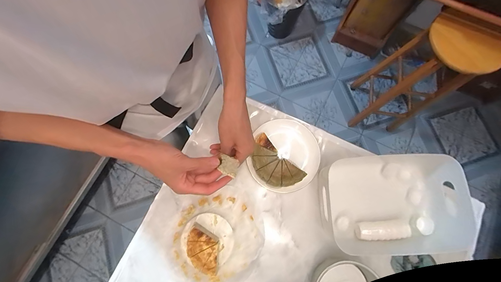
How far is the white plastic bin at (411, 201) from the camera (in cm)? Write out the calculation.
Endpoints: (321, 208), (471, 201)
Actual size: about 36.4 cm
Size in the image = sqrt((471 - 321)^2 + (208 - 201)^2) = 150 px
Focal length: about 220 px
Depth = focal length * actual size / size in the image = 220 * 36.4 / 150 = 53.4 cm
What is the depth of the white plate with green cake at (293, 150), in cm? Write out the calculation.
Endpoints: (283, 118), (283, 193)
Actual size: about 19.7 cm
Size in the image = 193 - 118 = 75 px
Depth = focal length * actual size / size in the image = 220 * 19.7 / 75 = 57.8 cm
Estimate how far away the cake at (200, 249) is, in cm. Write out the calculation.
Endpoints: (204, 227), (201, 272)
Actual size: about 10.9 cm
Size in the image = sqrt((204 - 201)^2 + (272 - 227)^2) = 45 px
Depth = focal length * actual size / size in the image = 220 * 10.9 / 45 = 53.3 cm
